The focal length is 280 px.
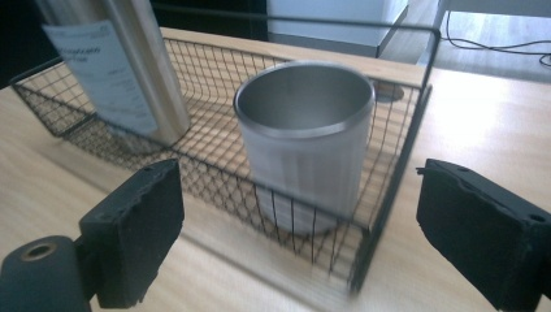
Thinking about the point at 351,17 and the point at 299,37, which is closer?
the point at 351,17

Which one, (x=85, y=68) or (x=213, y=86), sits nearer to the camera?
(x=85, y=68)

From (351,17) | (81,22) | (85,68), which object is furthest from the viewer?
(351,17)

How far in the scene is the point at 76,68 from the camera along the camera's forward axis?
23.6cm

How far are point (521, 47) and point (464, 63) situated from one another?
15.52 inches

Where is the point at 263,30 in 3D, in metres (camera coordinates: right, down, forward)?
(-0.084, -0.882, 1.988)

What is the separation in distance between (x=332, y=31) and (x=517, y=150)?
1.685 m

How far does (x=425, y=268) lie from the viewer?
19.3cm

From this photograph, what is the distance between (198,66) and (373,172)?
0.326m

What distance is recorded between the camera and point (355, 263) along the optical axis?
0.622 feet

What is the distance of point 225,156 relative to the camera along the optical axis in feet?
0.959

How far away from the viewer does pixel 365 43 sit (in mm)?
1692

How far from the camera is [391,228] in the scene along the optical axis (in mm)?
217

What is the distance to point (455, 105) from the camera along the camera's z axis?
31.8cm

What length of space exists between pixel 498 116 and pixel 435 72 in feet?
0.346

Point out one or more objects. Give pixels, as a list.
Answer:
- wire basket (390, 161)

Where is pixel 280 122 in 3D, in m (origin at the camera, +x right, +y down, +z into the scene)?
(0.004, -0.027, 0.230)

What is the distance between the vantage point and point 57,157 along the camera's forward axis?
0.317 metres
